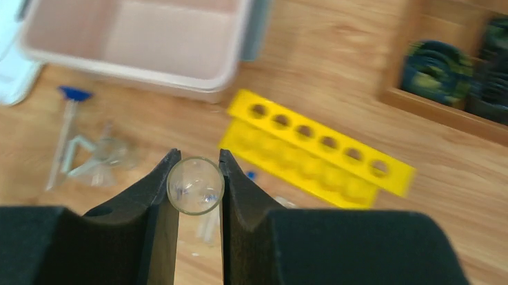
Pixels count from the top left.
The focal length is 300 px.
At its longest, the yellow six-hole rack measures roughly 22.9 centimetres.
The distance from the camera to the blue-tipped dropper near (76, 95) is 47.4 centimetres.
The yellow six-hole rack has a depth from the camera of 42.8 centimetres.
